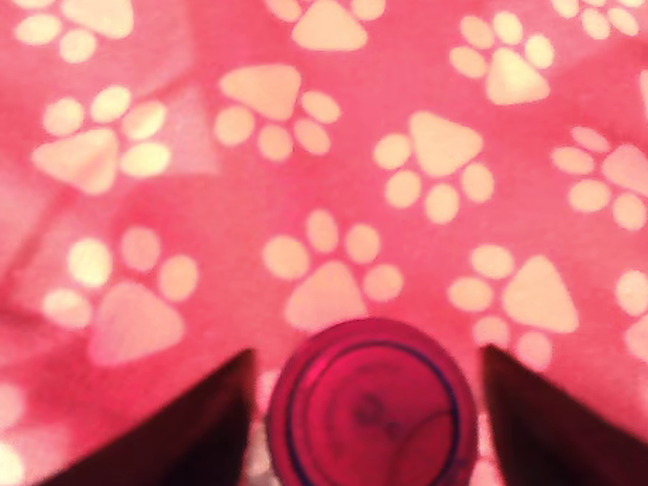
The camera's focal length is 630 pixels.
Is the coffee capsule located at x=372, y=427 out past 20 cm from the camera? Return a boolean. False
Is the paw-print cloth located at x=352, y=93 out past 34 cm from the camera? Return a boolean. False
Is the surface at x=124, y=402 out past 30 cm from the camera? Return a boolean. False
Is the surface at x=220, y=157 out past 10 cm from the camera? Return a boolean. True
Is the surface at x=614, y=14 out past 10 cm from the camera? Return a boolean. True
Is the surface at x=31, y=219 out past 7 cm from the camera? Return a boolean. True
